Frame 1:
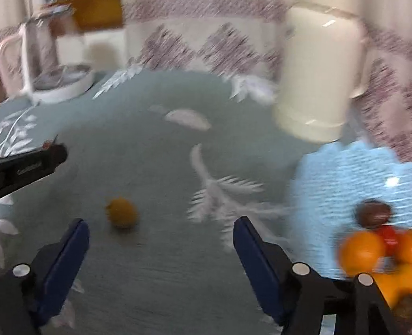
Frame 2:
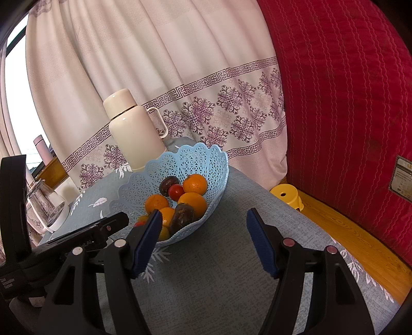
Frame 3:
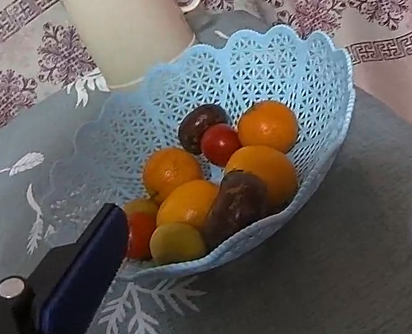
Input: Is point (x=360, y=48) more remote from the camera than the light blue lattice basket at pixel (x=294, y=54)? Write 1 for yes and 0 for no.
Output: 1
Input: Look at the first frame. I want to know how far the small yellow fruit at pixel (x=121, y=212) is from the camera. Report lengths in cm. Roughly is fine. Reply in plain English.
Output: 20 cm, roughly.
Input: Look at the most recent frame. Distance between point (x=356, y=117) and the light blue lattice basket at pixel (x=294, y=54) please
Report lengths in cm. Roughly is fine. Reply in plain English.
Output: That's roughly 6 cm.
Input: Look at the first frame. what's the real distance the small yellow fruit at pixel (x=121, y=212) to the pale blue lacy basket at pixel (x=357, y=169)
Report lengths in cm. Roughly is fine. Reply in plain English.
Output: About 24 cm apart.
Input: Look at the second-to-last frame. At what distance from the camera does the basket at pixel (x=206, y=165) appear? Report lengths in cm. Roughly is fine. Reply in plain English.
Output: Its depth is about 28 cm.
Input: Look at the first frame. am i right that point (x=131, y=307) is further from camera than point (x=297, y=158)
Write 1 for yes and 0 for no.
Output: 0
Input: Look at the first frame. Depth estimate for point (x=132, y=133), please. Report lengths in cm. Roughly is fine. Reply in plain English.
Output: 32 cm or so.
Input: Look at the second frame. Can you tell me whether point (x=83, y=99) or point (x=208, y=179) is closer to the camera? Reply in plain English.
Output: Point (x=208, y=179) is in front.
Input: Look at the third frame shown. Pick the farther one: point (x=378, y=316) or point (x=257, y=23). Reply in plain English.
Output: Looks like point (x=257, y=23).
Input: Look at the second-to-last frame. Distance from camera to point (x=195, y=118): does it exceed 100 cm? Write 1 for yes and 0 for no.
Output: 0
